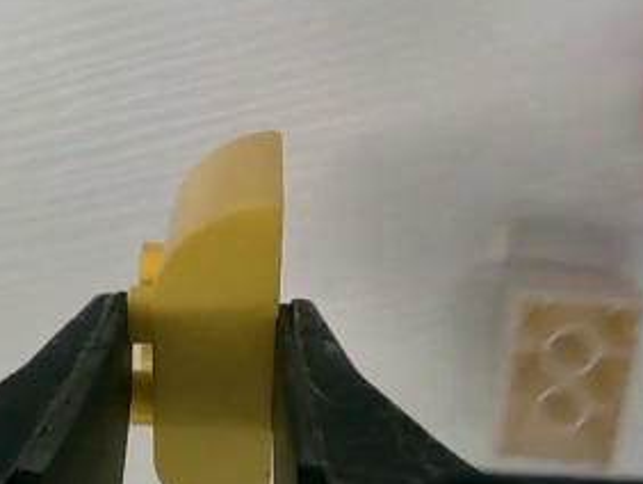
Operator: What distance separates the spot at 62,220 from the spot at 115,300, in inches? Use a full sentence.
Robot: The real-world distance between the spot at 62,220 and the spot at 115,300 is approximately 4 in.
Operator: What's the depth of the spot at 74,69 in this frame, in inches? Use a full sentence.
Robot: The depth of the spot at 74,69 is 9 in.
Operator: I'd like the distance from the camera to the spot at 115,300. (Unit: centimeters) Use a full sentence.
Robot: The range from the camera to the spot at 115,300 is 14 cm.
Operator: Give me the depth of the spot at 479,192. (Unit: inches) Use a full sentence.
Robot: Along the camera's viewing axis, the spot at 479,192 is 9 in out.
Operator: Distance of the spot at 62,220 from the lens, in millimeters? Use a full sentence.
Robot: The camera is separated from the spot at 62,220 by 245 mm.
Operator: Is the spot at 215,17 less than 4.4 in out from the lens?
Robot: No.
